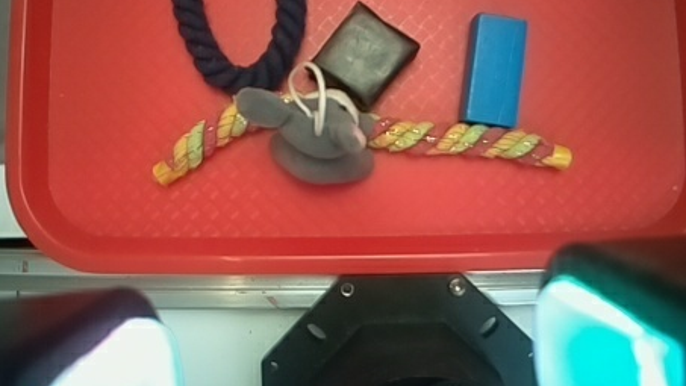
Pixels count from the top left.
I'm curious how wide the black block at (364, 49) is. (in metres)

Around 0.041 metres, I'd say.

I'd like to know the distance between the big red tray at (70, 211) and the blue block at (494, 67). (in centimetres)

About 25.4 centimetres apart.

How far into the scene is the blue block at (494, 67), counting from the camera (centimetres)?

About 27.1 centimetres from the camera.

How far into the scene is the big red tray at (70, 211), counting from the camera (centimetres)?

Somewhere near 28.2 centimetres.

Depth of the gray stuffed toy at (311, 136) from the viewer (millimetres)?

About 240 millimetres.

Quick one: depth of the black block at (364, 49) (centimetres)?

I'd say 26.3 centimetres.

